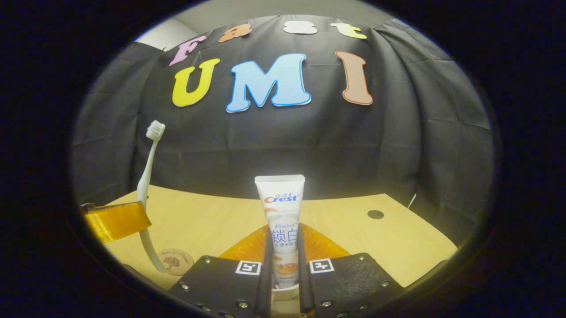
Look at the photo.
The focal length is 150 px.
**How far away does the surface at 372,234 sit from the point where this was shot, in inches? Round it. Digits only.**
9

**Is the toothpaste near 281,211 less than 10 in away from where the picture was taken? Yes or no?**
yes

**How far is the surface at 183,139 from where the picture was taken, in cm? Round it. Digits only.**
56

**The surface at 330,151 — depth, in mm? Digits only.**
516

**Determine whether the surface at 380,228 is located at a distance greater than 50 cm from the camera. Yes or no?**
no

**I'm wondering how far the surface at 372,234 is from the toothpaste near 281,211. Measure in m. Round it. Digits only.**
0.27

